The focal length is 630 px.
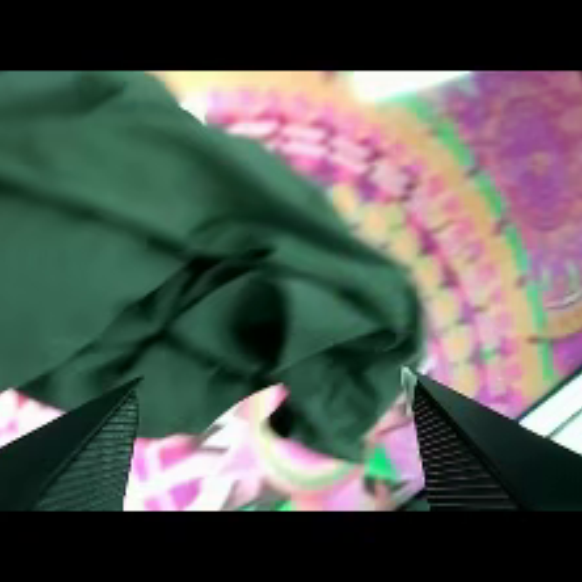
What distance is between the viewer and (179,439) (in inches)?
16.88

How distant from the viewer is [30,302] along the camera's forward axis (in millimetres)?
315

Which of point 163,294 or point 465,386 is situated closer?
point 163,294

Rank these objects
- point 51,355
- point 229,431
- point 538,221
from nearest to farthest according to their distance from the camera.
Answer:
point 51,355 < point 229,431 < point 538,221

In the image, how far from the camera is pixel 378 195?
546 mm

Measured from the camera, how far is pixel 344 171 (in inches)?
20.72

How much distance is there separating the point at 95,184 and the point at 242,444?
8.66 inches

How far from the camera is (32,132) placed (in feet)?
1.062

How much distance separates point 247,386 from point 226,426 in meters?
0.032

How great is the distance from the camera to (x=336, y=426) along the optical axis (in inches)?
19.77

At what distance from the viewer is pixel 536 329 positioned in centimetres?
65.8

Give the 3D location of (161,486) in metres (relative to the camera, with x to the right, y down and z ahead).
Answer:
(-0.087, 0.132, 0.419)

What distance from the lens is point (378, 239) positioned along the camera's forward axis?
542 millimetres

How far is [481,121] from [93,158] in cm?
42.7

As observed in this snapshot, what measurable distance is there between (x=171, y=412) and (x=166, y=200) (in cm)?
14.4

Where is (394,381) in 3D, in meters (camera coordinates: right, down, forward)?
(0.087, 0.076, 0.531)

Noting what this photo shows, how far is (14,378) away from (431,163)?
1.357ft

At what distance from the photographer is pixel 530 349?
652 mm

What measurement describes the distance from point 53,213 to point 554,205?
1.800 feet

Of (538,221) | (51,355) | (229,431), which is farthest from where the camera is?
(538,221)

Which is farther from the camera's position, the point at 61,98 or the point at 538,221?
the point at 538,221

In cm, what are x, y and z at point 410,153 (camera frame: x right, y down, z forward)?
(10.7, -12.4, 57.1)

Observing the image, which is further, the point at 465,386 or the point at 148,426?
the point at 465,386
